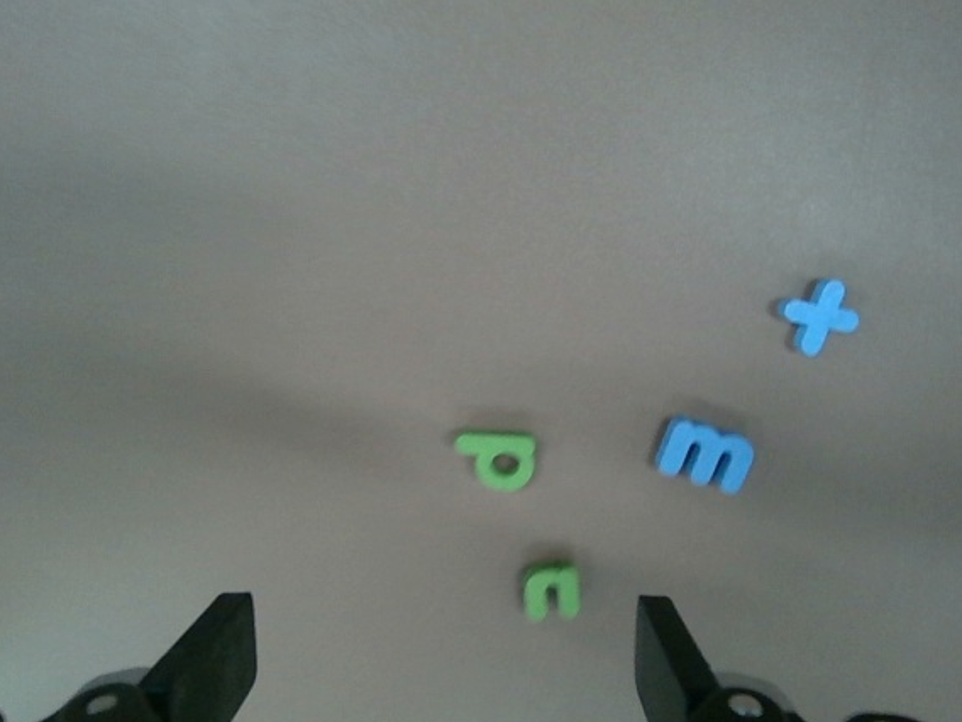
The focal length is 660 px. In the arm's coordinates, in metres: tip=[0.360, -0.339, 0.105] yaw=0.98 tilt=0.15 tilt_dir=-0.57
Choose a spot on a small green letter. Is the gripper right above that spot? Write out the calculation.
Small green letter: pixel (490, 449)
Spot straight below the gripper: (460, 464)
Error right in the image ~ 0.012 m
Error up in the image ~ 0.008 m
Image right, in the arm's axes = (cos(yaw), sin(yaw)) = (cos(0.98), sin(0.98)) = (0.557, 0.830)
Image up, in the arm's axes = (-sin(yaw), cos(yaw)) = (-0.830, 0.557)
Move = error right * image right + error up * image up = 0.012 * (0.557, 0.830) + 0.008 * (-0.830, 0.557) = (0.000, 0.014) m
Target = tip + move = (0.360, -0.339) + (0.000, 0.014) = (0.360, -0.325) m
Distance to move = sqrt(0.000**2 + 0.014**2) = 0.014 m
Lined up (within 0.02 m)? 0.014 < 0.02, so yes
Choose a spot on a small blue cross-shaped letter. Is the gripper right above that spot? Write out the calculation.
Small blue cross-shaped letter: pixel (817, 317)
Spot straight below the gripper: (460, 464)
Error right in the image ~ 0.141 m
Error up in the image ~ 0.061 m
Image right, in the arm's axes = (cos(yaw), sin(yaw)) = (cos(0.98), sin(0.98)) = (0.557, 0.830)
Image up, in the arm's axes = (-sin(yaw), cos(yaw)) = (-0.830, 0.557)
Move = error right * image right + error up * image up = 0.141 * (0.557, 0.830) + 0.061 * (-0.830, 0.557) = (0.028, 0.151) m
Target = tip + move = (0.360, -0.339) + (0.028, 0.151) = (0.388, -0.188) m
Distance to move = sqrt(0.028**2 + 0.151**2) = 0.154 m
Lined up (within 0.02 m)? 0.154 >= 0.02, so no
